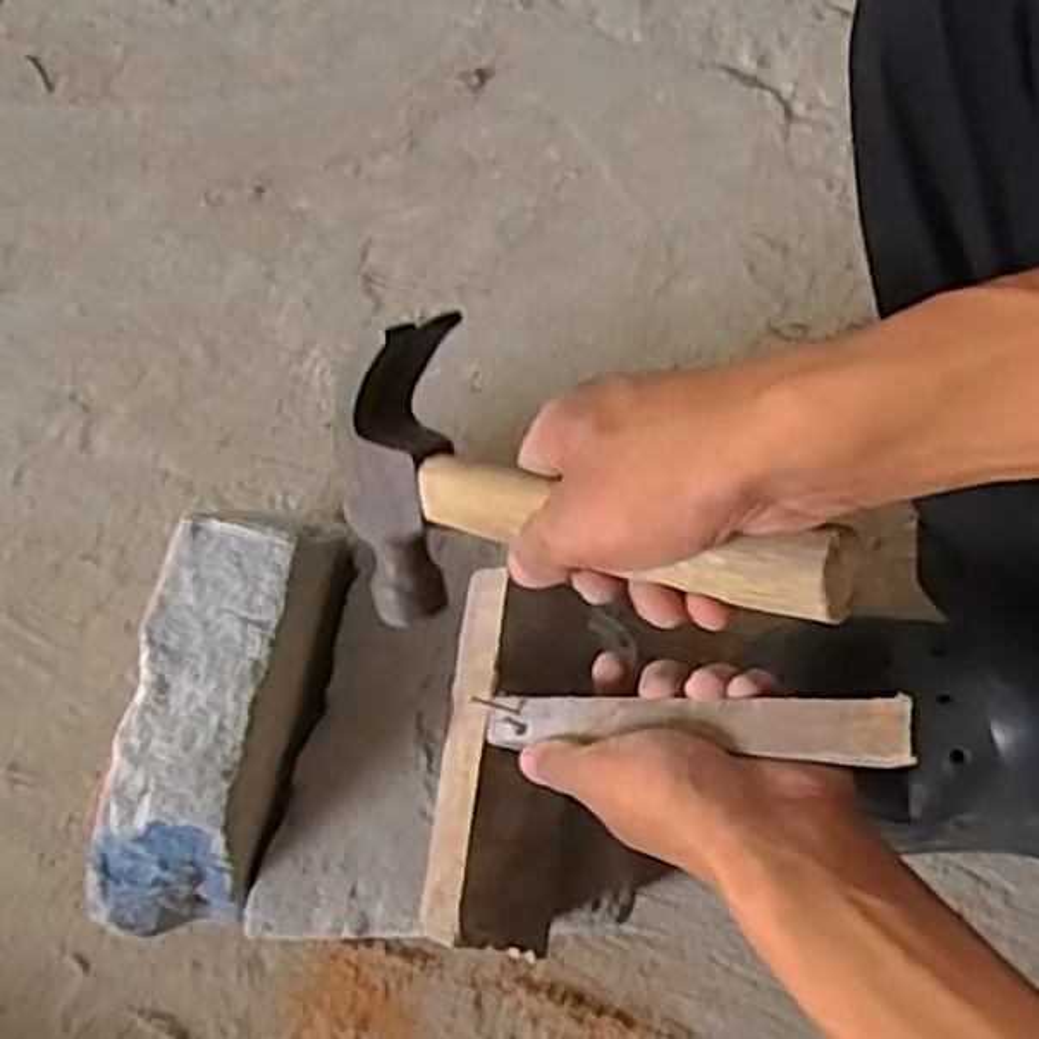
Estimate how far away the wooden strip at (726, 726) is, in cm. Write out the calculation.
Edge pixels: (484, 731), (913, 731)
True size ~ 16.3 cm
Size in pixels = 913 - 484 = 429 px
Focal length ~ 1080 px
Distance from the camera = focal length * true size / size in pixels = 1080 * 16.3 / 429 = 41.0 cm
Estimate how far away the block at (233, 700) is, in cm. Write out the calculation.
Edge pixels: (262, 519), (158, 934)
True size ~ 20.3 cm
Size in pixels = sqrt((262 - 158)**2 + (934 - 519)**2) = 428 px
Distance from the camera = focal length * true size / size in pixels = 1080 * 20.3 / 428 = 51.2 cm
